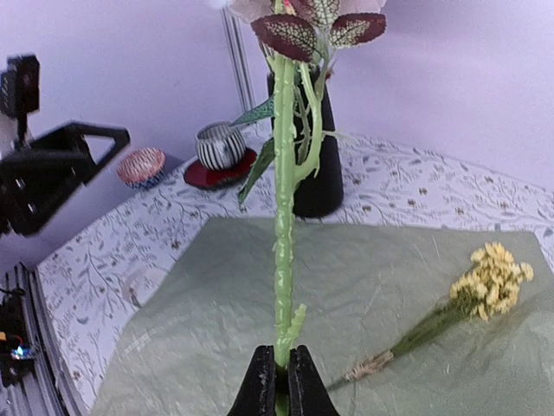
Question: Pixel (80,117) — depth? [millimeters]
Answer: Depth: 507 mm.

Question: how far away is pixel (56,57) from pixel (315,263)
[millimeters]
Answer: About 615 mm apart.

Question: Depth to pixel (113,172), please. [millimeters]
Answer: It's 602 mm away.

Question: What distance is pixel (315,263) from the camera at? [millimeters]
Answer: I'd say 373 mm.

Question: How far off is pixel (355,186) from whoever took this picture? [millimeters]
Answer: Around 492 mm.

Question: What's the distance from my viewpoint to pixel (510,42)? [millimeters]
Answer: Close to 320 mm.

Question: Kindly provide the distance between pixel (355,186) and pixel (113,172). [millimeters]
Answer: About 522 mm.

